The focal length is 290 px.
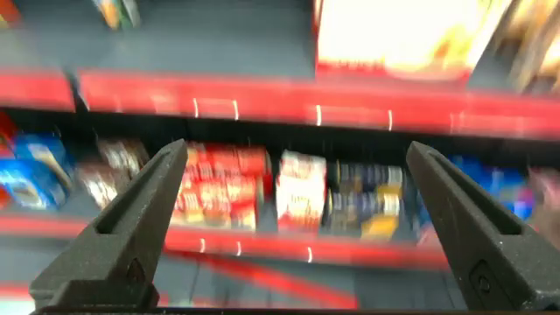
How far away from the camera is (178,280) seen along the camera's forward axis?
3.210ft

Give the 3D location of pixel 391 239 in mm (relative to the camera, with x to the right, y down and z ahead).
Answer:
(267, 194, 670)

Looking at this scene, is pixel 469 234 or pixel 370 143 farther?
pixel 370 143

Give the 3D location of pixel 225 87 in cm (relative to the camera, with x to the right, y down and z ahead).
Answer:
(-6.9, -9.1, 38.0)

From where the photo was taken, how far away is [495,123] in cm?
38.2

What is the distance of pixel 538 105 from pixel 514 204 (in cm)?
34.1

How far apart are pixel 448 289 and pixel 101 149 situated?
1130 mm

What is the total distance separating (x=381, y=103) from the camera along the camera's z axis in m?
0.375

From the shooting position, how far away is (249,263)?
101.6 centimetres

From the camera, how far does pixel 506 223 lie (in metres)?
0.082

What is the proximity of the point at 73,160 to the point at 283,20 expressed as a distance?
64.2 cm

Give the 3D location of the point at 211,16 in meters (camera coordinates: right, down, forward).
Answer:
(-0.116, -0.247, 0.505)

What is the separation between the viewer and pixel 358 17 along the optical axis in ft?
1.089

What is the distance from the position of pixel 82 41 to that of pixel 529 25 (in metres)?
0.676

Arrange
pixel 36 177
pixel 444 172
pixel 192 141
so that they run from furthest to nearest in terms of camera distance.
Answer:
pixel 192 141 > pixel 36 177 > pixel 444 172

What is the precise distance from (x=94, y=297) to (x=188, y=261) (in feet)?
3.456

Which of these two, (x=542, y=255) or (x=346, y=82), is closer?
(x=542, y=255)

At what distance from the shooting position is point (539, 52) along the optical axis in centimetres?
35.4

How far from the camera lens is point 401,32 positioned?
339 millimetres

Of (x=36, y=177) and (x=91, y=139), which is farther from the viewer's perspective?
(x=91, y=139)

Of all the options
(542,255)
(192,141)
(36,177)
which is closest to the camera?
(542,255)

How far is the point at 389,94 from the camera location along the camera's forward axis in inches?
14.49

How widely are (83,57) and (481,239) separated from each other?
506 millimetres
